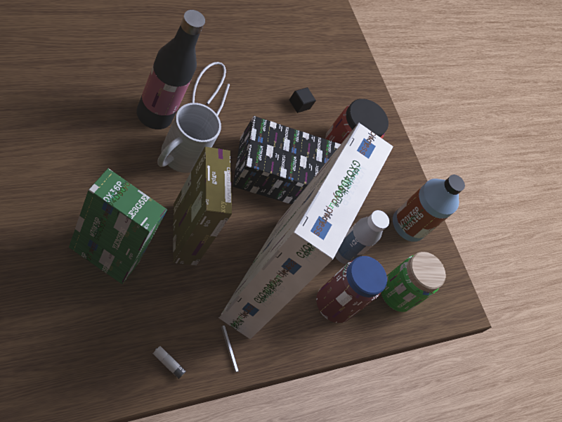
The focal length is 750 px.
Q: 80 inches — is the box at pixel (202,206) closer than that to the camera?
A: Yep
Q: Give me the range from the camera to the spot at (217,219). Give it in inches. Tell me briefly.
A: About 39.2 inches from the camera.
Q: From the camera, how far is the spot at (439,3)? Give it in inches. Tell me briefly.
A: Approximately 115.1 inches.
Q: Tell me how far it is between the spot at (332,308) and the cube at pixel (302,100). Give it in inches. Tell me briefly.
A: Somewhere around 15.3 inches.
